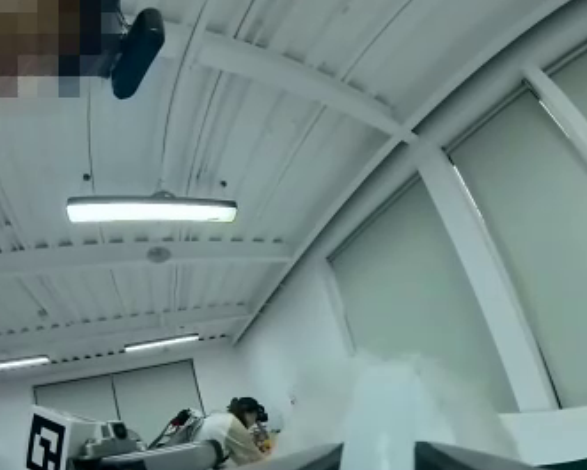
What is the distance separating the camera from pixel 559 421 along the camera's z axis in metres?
0.68

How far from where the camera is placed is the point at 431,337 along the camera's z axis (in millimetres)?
1773

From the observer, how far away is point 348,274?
9.081 ft

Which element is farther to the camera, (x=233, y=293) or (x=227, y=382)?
(x=227, y=382)

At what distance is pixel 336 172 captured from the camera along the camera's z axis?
8.067 feet

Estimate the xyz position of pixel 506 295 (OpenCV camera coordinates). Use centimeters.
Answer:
(123.0, 30.6, 120.9)

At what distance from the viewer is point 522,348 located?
1054 millimetres

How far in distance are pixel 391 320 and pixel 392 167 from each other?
1328 millimetres

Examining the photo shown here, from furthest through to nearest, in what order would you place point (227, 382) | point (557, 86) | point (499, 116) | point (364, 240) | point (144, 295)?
point (227, 382) > point (144, 295) > point (364, 240) > point (499, 116) > point (557, 86)

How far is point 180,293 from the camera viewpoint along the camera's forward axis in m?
3.61

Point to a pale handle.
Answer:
(382, 447)

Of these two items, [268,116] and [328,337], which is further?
[328,337]

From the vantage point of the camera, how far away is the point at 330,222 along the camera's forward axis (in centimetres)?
283.8

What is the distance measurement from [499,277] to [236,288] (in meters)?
3.40

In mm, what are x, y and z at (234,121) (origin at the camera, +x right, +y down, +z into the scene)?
(-407, -750, 1887)

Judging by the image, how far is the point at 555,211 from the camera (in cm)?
110.2

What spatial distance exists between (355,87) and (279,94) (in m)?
0.50

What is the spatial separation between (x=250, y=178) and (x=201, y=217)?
0.53 metres
